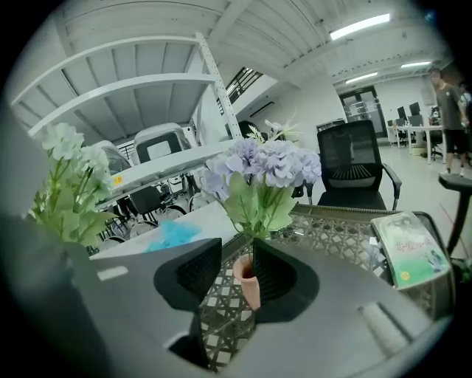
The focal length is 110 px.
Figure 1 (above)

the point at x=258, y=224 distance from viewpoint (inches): 5.4
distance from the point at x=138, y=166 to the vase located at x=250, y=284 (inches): 18.5
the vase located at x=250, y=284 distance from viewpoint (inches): 4.6
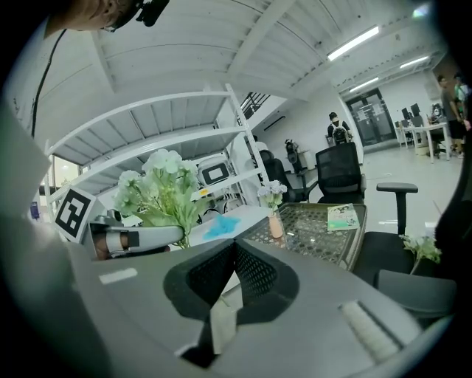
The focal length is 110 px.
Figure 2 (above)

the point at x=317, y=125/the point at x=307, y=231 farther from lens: point at x=317, y=125
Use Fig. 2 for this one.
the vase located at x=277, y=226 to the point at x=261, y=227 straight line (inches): 7.9
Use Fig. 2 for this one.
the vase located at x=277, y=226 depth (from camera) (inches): 21.9
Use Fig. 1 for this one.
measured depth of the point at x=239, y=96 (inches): 129.5
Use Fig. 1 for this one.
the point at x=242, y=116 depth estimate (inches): 170.7
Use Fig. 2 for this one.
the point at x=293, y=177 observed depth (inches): 159.6
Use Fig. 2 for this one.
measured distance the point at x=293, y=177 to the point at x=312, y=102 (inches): 111.7
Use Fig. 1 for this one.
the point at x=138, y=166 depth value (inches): 12.8
